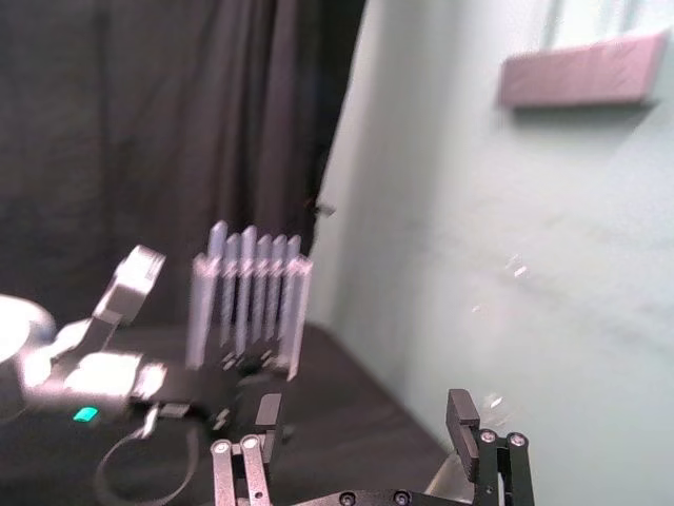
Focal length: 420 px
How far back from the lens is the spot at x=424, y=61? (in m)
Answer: 1.075 m.
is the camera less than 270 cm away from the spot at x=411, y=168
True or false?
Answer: True.
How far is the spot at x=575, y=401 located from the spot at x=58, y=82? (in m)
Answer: 1.336 m.
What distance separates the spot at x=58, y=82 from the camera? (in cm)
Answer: 101.6 cm.
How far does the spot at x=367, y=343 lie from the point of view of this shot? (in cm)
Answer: 142.1 cm.
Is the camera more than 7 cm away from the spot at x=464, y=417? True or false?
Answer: True.
